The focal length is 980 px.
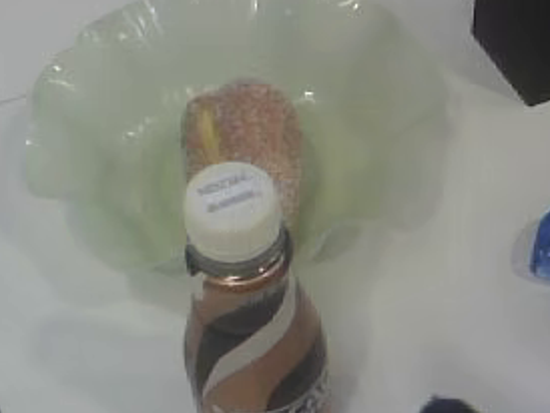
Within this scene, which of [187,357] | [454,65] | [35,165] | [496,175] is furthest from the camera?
[454,65]

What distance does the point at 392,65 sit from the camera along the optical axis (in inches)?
20.90

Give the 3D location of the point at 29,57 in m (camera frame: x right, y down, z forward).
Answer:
(-0.158, -0.096, 0.623)

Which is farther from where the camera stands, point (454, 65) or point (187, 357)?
point (454, 65)

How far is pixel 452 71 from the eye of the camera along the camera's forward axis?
0.585m

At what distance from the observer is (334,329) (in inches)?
18.74

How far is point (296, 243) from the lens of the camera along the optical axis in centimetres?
49.2

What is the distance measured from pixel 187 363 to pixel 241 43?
25.4cm

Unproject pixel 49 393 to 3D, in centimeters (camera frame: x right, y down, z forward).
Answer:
(-10.7, 8.9, 46.2)

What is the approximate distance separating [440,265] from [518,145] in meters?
0.092

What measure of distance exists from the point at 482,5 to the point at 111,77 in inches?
8.45

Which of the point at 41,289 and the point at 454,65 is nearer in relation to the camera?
the point at 41,289

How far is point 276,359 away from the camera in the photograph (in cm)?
36.0

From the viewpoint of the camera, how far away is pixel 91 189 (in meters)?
0.507

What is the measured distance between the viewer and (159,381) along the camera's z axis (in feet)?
1.519

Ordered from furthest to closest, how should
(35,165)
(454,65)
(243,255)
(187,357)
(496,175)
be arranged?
(454,65) > (496,175) > (35,165) > (187,357) > (243,255)

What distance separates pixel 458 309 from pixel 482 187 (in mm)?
79

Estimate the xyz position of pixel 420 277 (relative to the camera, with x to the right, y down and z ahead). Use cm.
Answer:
(7.1, 3.5, 49.2)

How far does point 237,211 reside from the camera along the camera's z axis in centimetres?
31.6

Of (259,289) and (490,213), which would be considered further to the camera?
(490,213)

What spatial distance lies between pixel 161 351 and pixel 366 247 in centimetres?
11.7

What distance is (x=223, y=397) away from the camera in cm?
37.1

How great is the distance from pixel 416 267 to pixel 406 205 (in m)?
0.038
